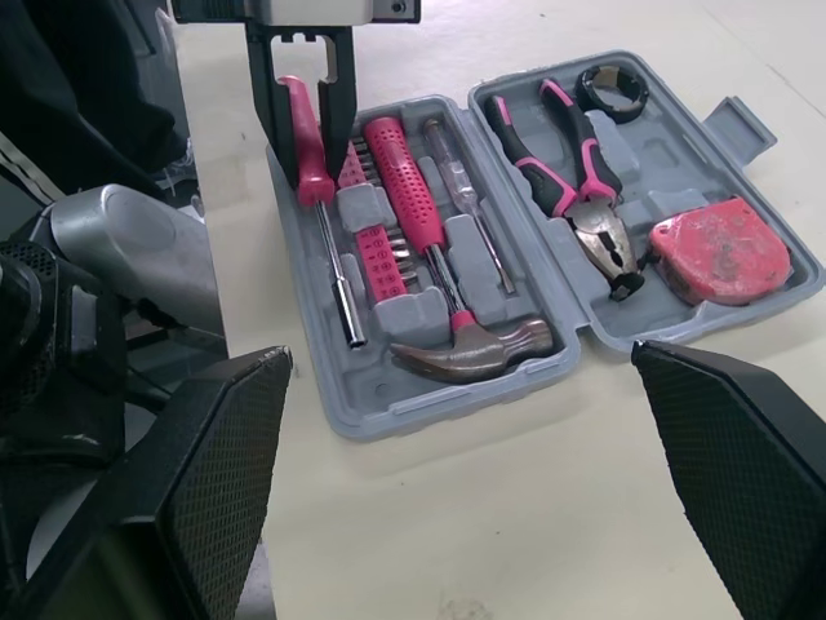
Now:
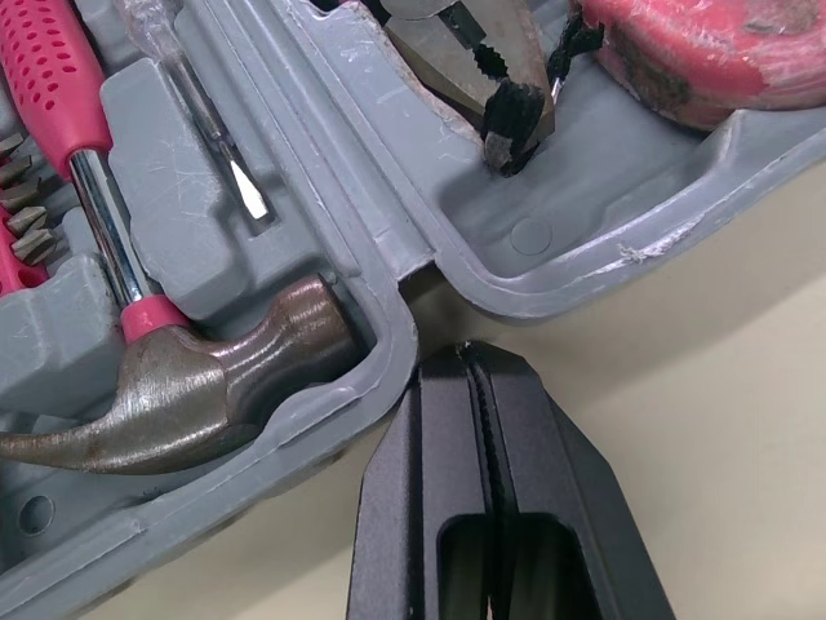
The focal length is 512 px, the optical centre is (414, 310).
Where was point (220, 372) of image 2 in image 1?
[501, 345]
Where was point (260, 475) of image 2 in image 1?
[517, 383]
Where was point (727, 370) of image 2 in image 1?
hidden
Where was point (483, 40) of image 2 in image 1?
[614, 249]
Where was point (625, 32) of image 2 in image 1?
[669, 262]
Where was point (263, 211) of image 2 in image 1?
[512, 290]
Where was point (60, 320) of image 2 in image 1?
[427, 310]
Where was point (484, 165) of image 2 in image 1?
[609, 296]
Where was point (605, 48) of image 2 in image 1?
[660, 264]
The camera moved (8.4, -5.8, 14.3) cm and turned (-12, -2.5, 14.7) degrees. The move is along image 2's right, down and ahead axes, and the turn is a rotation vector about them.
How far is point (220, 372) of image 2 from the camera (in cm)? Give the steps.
Same point in image 1: (501, 345)
Lens distortion: small
Corrected for the turn = (501, 345) rotated by (12, 2.5, -14.7) degrees = (518, 211)
Parallax in x = 518 - 220 = 298 px
Pixels from centre = 518 - 414 = 104 px
Depth = (focal length * move right - pixels from centre * move ahead) / parallax = (512 * 8.4 - 104 * 14.3) / 298 = (4300.8 - 1487.2) / 298 = 2813.6 / 298 = 9.4 cm
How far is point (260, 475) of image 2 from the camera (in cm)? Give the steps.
Same point in image 1: (517, 383)
Lens distortion: small
Corrected for the turn = (517, 383) rotated by (12, 2.5, -14.7) degrees = (542, 245)
Parallax in x = 542 - 260 = 282 px
Pixels from centre = 542 - 414 = 128 px
Depth = (focal length * move right - pixels from centre * move ahead) / parallax = (512 * 8.4 - 128 * 14.3) / 282 = (4300.8 - 1830.4) / 282 = 2470.4 / 282 = 8.8 cm
